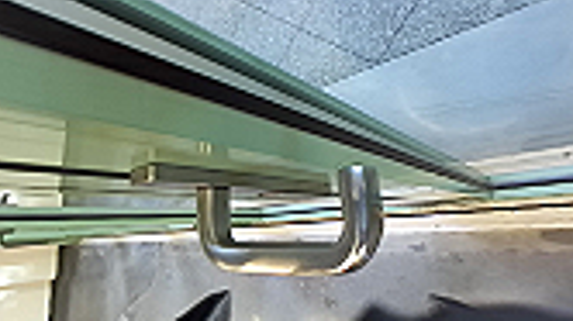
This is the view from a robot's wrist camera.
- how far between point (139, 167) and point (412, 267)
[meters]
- ~1.141 meters
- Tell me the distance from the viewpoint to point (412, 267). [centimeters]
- Depth: 112.5 centimeters.
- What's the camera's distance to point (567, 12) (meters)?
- About 0.928 meters from the camera.
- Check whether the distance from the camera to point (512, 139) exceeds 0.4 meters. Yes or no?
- yes
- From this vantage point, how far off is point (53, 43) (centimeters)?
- Around 9.5 centimeters.
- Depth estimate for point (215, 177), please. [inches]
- It's roughly 8.6 inches from the lens.
